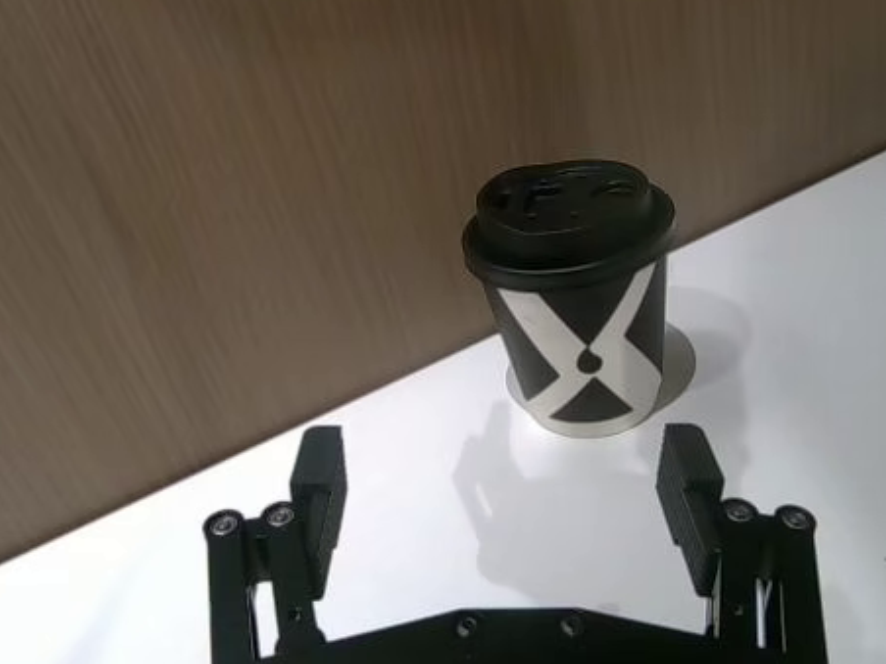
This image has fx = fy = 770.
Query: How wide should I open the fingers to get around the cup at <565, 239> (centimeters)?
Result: about 7.1 cm
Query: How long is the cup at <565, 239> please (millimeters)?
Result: about 120 mm
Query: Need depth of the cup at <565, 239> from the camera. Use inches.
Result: about 11.5 in
